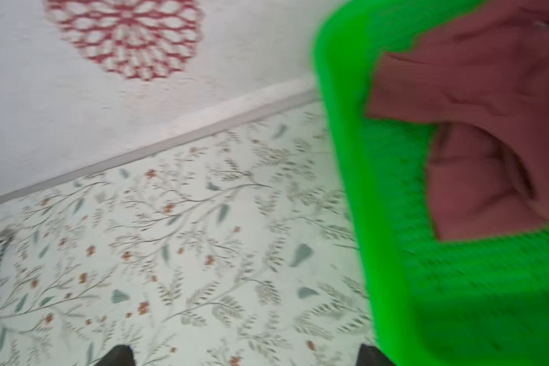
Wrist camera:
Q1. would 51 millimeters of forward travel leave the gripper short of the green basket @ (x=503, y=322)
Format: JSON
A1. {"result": true}

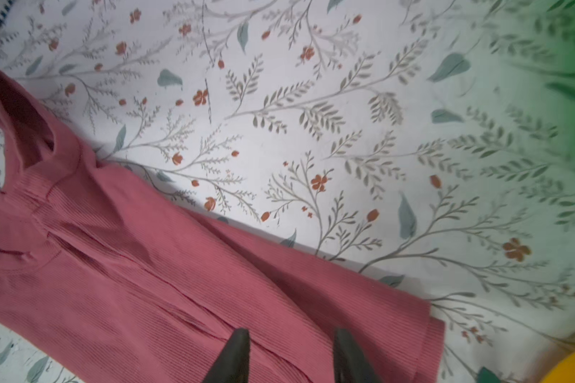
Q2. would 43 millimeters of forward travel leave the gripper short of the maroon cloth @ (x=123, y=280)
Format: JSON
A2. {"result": true}

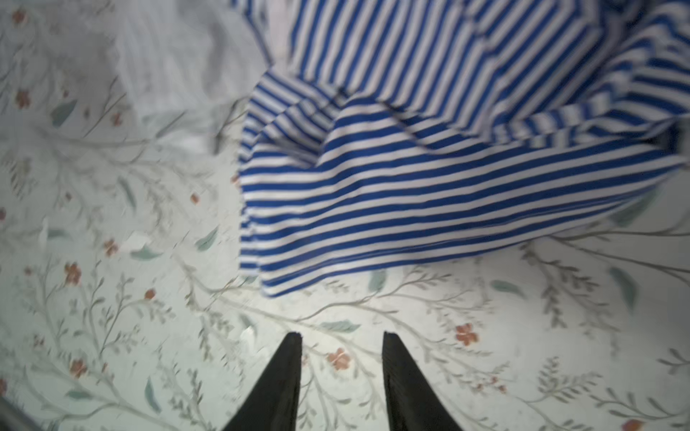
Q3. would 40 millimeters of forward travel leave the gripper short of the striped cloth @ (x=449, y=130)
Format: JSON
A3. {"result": true}

